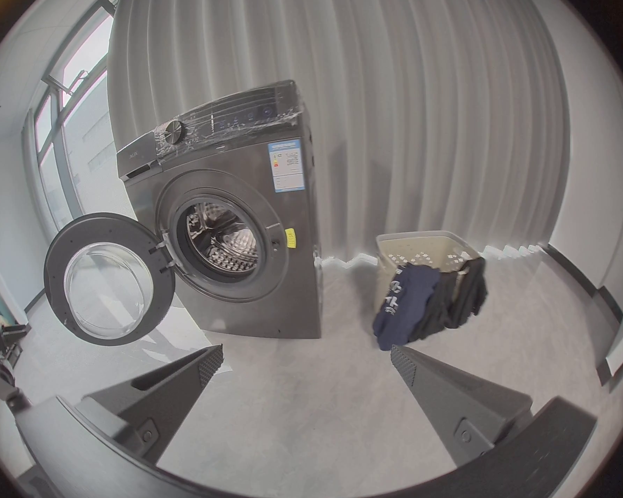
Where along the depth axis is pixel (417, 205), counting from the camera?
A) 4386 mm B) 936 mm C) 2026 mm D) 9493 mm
B
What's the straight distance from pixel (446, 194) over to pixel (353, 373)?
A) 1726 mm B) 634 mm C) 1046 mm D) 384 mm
C
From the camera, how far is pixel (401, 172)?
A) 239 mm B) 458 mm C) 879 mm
C
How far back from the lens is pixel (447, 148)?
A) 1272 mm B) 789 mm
B
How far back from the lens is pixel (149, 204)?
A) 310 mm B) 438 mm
B
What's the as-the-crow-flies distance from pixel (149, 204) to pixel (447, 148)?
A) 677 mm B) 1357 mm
B
